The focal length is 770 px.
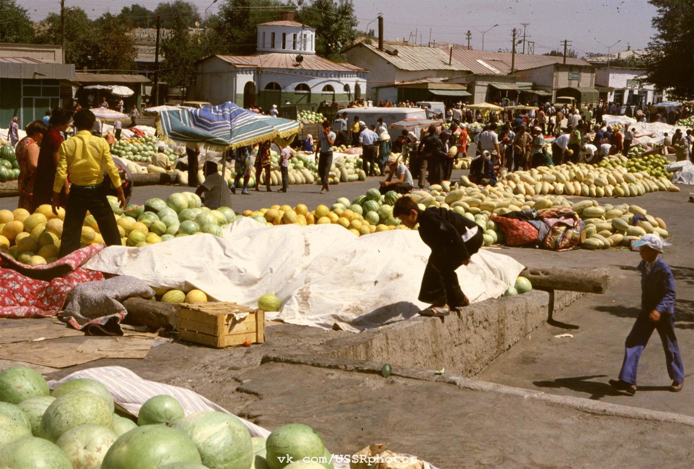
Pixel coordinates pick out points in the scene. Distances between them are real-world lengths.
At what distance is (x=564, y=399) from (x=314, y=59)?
48627 mm

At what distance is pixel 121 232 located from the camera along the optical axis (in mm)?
8469

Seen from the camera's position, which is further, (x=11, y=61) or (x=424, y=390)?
(x=11, y=61)

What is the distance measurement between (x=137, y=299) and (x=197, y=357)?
1.26 metres

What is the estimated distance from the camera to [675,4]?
5275cm

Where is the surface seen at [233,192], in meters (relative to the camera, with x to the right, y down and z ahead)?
(-2.63, -0.98, 17.75)

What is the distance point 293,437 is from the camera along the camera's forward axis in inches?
115

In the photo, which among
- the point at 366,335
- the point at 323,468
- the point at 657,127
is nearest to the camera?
the point at 323,468

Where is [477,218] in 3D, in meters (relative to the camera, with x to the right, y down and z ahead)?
(2.19, -0.27, 12.80)

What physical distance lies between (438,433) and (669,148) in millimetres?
31172

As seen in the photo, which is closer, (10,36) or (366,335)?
(366,335)

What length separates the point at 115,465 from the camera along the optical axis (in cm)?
243

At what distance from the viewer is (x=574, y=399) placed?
4.78 m

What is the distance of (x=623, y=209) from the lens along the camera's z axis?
14203 mm

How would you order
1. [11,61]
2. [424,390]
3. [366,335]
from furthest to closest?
1. [11,61]
2. [366,335]
3. [424,390]

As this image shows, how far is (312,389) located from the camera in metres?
4.95

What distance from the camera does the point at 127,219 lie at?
344 inches

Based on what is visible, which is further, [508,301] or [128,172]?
[128,172]

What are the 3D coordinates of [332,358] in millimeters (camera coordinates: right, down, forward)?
(-105, 875, 5422)

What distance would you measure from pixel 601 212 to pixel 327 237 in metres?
7.36

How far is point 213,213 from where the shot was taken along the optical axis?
938 cm

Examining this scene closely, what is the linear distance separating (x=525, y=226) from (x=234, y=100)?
127 feet

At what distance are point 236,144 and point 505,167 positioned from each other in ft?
44.5
